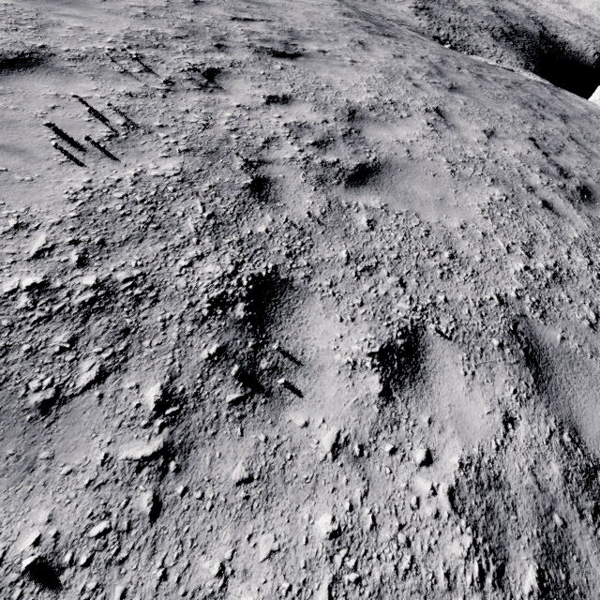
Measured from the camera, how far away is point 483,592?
1.37 metres

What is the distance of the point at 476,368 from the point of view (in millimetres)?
2143

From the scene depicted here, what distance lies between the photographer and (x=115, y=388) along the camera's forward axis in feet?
5.08

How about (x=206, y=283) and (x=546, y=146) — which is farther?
(x=546, y=146)

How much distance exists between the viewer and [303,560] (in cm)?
130

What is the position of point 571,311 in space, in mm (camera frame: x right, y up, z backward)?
(2555, -110, -2824)

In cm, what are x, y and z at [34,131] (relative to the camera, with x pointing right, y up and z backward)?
(-230, 145, -259)

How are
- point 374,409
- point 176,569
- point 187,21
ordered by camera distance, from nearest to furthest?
point 176,569, point 374,409, point 187,21

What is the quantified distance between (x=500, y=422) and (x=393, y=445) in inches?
31.4

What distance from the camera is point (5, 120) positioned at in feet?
8.52

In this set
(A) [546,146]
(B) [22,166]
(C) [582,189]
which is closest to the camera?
(B) [22,166]

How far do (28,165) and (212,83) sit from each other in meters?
2.78

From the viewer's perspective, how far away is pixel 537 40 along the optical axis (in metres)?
78.6

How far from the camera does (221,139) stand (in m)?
3.26

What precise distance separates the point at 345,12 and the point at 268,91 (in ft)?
31.8

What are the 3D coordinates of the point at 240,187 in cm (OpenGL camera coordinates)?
(-55, 104, -279)

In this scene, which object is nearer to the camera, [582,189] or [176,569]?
[176,569]

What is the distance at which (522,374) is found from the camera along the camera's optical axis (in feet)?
7.23

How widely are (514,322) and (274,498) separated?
7.73 feet

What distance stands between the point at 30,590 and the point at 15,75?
4364 millimetres

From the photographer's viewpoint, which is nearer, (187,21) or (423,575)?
(423,575)

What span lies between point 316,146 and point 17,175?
2.88 metres

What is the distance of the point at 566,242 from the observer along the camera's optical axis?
3682 mm
